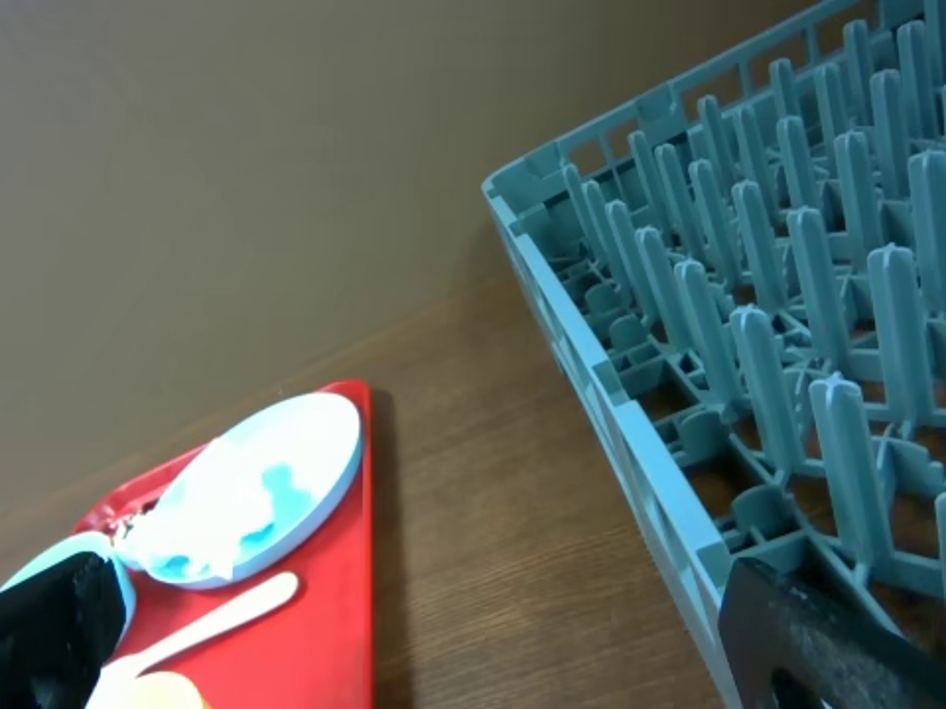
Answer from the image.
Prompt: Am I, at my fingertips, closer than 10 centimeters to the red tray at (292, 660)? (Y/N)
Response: N

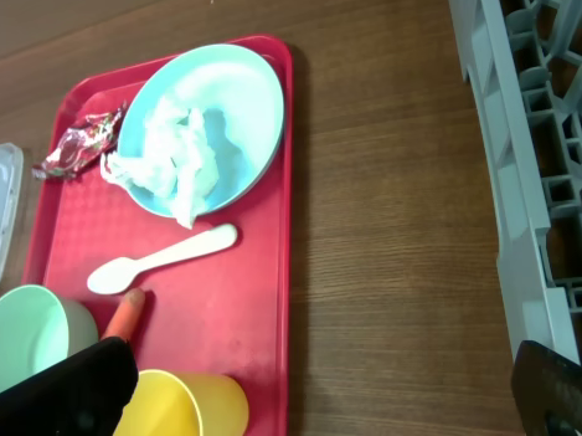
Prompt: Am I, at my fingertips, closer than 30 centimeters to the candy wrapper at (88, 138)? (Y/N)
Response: N

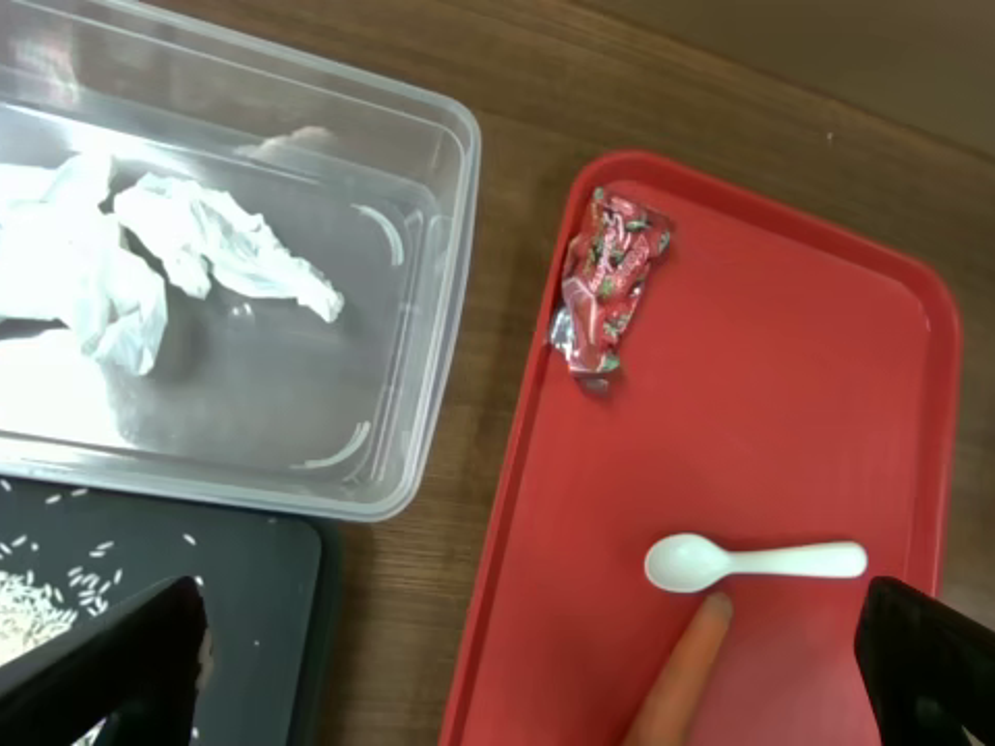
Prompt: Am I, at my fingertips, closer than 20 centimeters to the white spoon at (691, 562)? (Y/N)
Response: N

